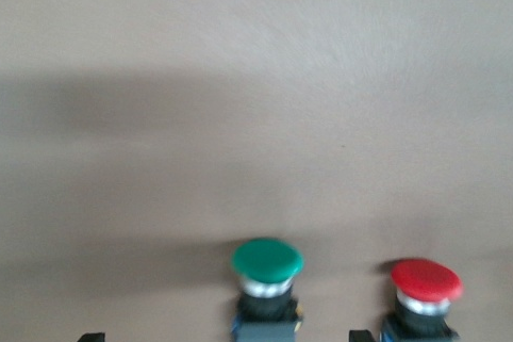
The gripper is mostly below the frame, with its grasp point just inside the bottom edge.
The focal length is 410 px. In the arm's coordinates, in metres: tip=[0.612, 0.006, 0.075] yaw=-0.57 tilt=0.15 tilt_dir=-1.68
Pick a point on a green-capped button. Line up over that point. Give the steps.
Green-capped button: at (266, 306)
Where the gripper would land: (225, 257)
Offset right in the image ≈ 0.022 m
Offset up in the image ≈ -0.017 m
Image right, in the arm's axes = (cos(yaw), sin(yaw)) = (cos(-0.57), sin(-0.57)) = (0.842, -0.540)
Image up, in the arm's axes = (-sin(yaw), cos(yaw)) = (0.540, 0.842)
Move = offset right * image right + offset up * image up = 0.022 * (0.842, -0.540) + (-0.017) * (0.540, 0.842) = (0.009, -0.026) m
Target = tip + move = (0.612, 0.006) + (0.009, -0.026) = (0.621, -0.020) m
Distance to move = sqrt(0.009^2 + (-0.026)^2) = 0.028 m
Lined up to begin with (within 0.02 m)? 0.028 >= 0.02, so no
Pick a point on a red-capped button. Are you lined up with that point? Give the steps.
Red-capped button: at (425, 298)
Where the gripper would land: (225, 257)
Offset right in the image ≈ 0.108 m
Offset up in the image ≈ -0.016 m
Image right, in the arm's axes = (cos(yaw), sin(yaw)) = (cos(-0.57), sin(-0.57)) = (0.842, -0.540)
Image up, in the arm's axes = (-sin(yaw), cos(yaw)) = (0.540, 0.842)
Move = offset right * image right + offset up * image up = 0.108 * (0.842, -0.540) + (-0.016) * (0.540, 0.842) = (0.082, -0.072) m
Target = tip + move = (0.612, 0.006) + (0.082, -0.072) = (0.694, -0.066) m
Distance to move = sqrt(0.082^2 + (-0.072)^2) = 0.109 m
Lined up (within 0.02 m)? 0.109 >= 0.02, so no
